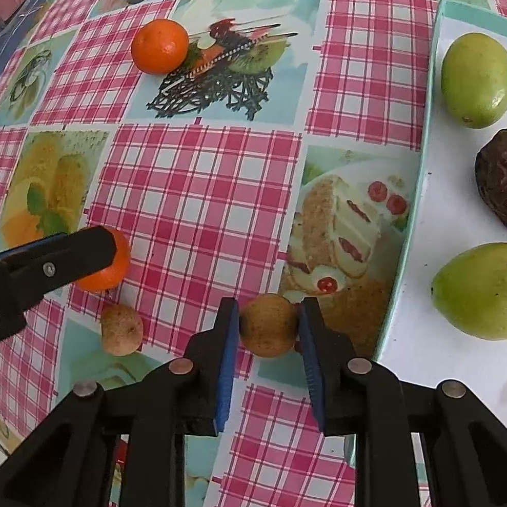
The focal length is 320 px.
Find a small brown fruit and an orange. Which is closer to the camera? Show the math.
Small brown fruit: at (268, 322), depth ~ 11.7 cm
Orange: at (160, 44), depth ~ 15.9 cm
Compare the depths: 11.7 < 15.9
Answer: small brown fruit
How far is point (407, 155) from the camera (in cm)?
13.8
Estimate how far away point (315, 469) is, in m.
0.116
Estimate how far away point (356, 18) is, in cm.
16.1
